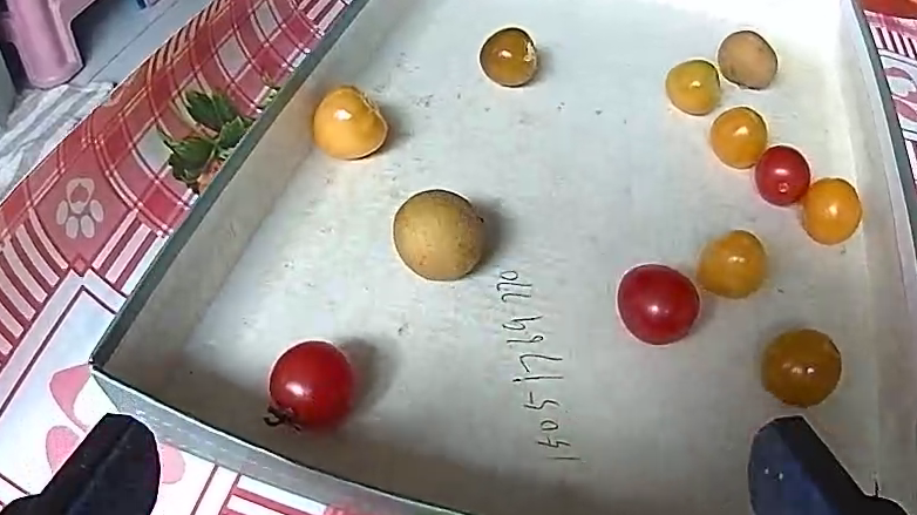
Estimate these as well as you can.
(1) After a horizontal flip of this frame, like a selfie preview, where would the red cherry tomato at pixel (x=312, y=383) appear: left or right?
Solution: right
(2) If this photo were flipped upside down, would the red cherry tomato at pixel (x=312, y=383) appear above the orange tomato at pixel (x=348, y=122)?
Solution: yes
(3) If rows were numbered upward starting from the bottom edge, which of the red cherry tomato at pixel (x=312, y=383) or the brown longan would be in a higher-numbered row?
Solution: the brown longan
